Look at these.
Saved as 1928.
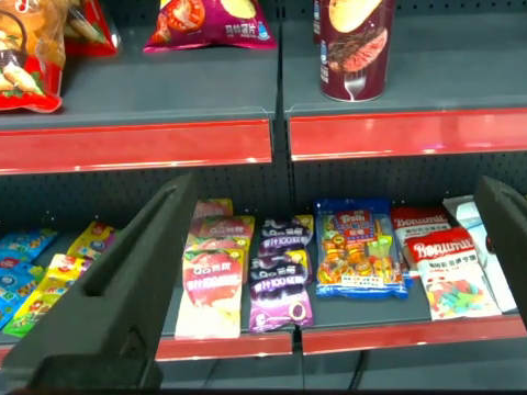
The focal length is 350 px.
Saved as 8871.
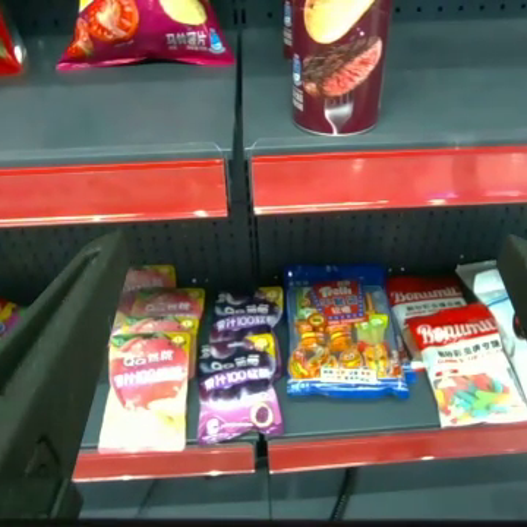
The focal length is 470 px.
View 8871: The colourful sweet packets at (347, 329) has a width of 15.4 cm.
